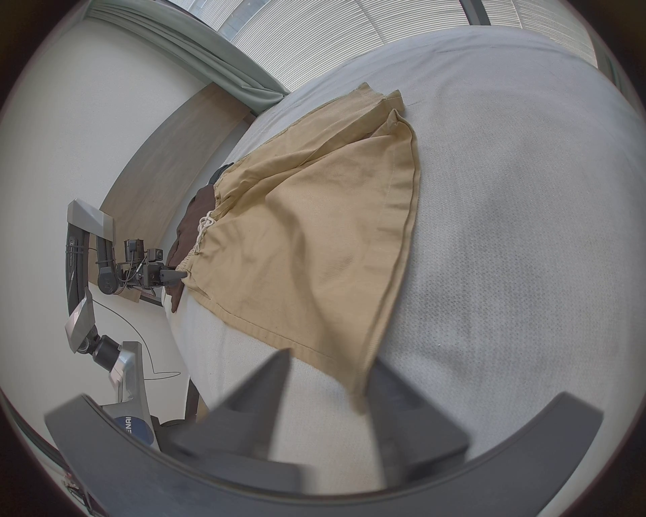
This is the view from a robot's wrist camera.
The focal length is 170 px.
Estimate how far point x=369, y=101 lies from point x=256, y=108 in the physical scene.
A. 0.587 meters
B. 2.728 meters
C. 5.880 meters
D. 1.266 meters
D
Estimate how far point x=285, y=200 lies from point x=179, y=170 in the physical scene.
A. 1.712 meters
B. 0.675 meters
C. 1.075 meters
C
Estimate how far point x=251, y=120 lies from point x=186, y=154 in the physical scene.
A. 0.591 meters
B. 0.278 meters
A
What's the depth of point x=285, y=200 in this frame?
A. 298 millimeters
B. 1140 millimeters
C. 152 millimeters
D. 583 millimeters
C
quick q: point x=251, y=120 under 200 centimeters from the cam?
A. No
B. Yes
B
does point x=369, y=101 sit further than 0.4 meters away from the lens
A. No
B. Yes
A
